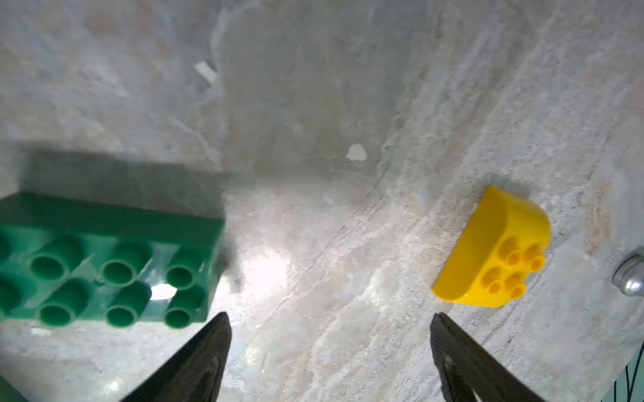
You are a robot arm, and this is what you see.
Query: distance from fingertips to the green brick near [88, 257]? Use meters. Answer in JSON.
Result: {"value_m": 0.091}
